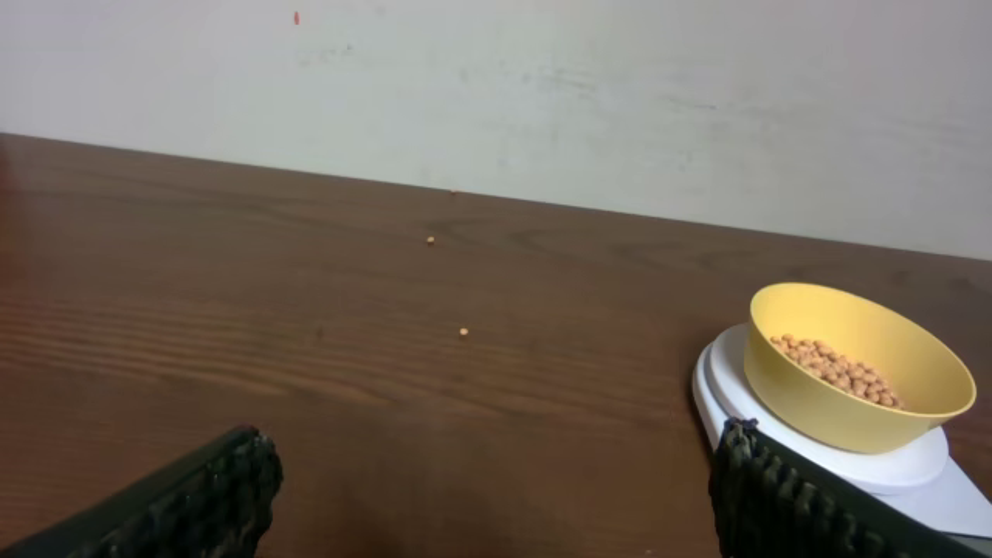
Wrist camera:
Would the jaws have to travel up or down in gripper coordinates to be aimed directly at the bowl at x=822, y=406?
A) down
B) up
A
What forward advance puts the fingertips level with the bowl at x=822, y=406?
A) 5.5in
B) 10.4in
A
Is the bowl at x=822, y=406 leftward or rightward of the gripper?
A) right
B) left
A
